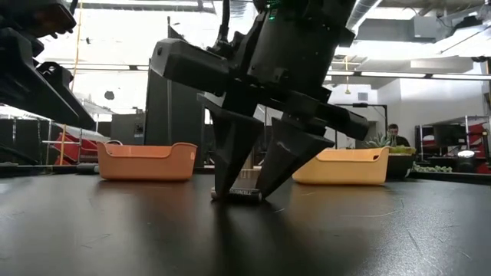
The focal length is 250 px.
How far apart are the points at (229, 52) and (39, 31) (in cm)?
20.7
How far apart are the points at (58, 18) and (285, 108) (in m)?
0.248
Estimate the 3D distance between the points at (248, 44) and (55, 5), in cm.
19.5
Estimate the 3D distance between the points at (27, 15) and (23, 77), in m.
0.069
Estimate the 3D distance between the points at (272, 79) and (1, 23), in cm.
24.0
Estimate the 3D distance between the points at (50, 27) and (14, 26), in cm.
3.1
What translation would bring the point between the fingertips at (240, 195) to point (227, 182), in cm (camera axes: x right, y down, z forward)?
-0.9, -1.6, -2.7
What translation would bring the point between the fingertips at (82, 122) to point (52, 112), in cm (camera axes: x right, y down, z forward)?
-0.4, -0.7, -3.3
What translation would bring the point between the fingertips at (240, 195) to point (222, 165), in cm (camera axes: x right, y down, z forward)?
-1.3, -2.8, -2.7
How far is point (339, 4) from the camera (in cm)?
16.0
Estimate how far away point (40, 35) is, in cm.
26.3
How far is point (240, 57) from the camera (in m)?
0.195
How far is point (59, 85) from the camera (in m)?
0.272
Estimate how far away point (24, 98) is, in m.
0.207
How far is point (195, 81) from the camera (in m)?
0.128
